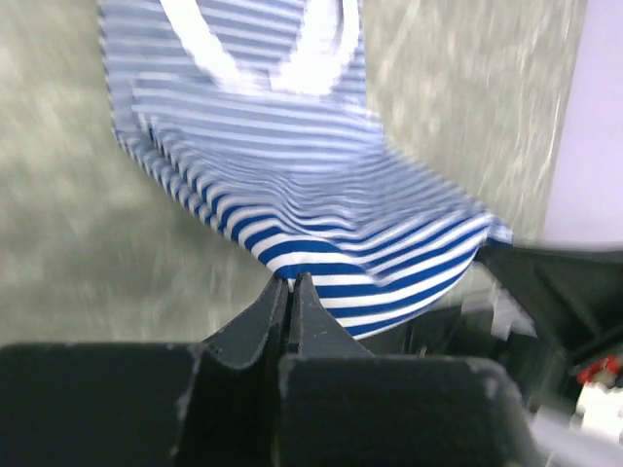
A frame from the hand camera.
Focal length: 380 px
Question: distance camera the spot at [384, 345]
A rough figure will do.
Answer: That's 16 in.

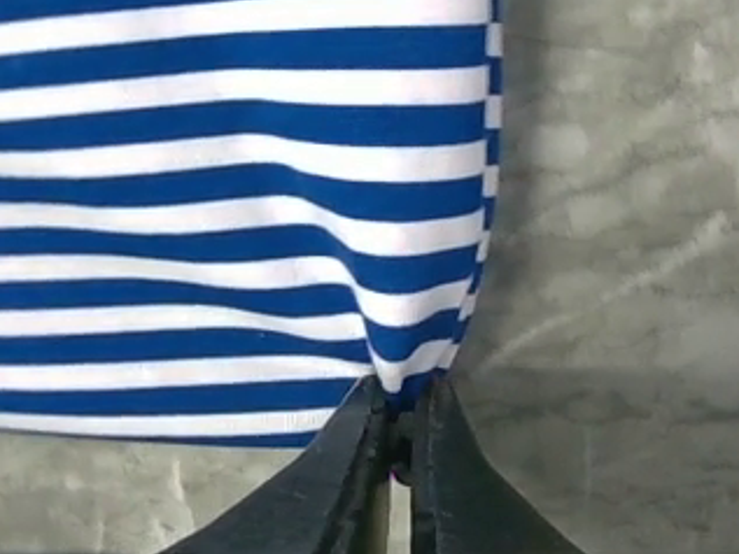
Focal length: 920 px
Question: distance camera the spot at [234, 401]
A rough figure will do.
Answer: That's 6 in.

